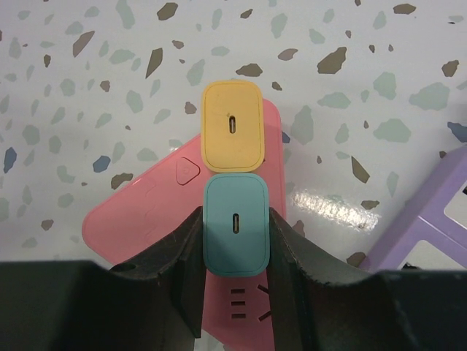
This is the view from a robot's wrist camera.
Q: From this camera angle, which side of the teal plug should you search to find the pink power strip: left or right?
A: left
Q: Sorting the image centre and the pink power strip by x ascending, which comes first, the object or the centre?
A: the object
